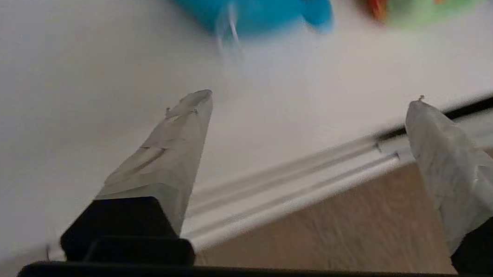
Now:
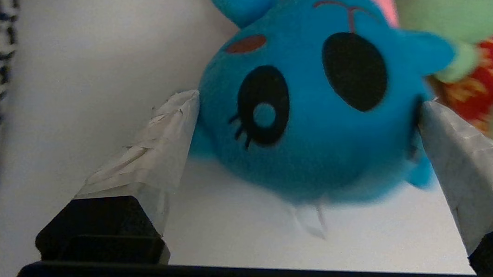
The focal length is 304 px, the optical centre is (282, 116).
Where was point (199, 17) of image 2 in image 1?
out of view
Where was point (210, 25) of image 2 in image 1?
out of view
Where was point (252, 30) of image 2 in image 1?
out of view
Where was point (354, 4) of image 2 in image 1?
out of view
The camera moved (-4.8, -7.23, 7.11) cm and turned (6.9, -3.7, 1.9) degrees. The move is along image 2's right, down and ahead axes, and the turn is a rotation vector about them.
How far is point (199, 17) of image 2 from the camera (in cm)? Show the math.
Match in image 1: out of view, so can't triangulate
Estimated depth ~ 21.4 cm
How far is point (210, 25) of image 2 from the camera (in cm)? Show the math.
Match in image 1: out of view, so can't triangulate
Estimated depth ~ 21.4 cm
